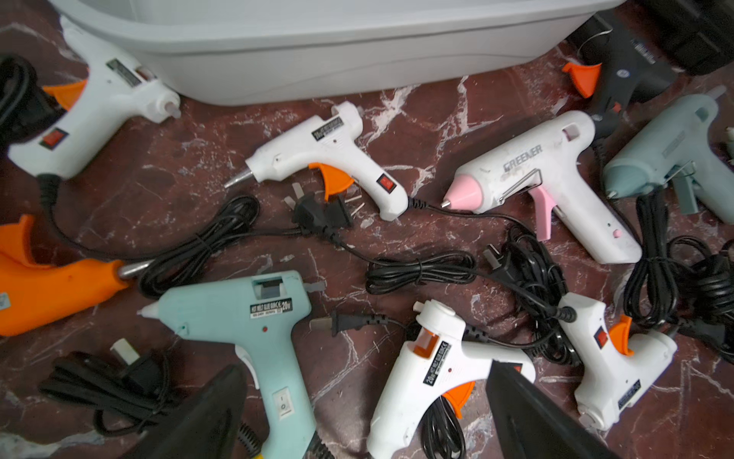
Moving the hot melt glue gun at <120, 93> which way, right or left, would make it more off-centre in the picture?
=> left
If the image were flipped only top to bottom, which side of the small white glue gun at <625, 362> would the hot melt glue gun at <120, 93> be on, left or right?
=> left
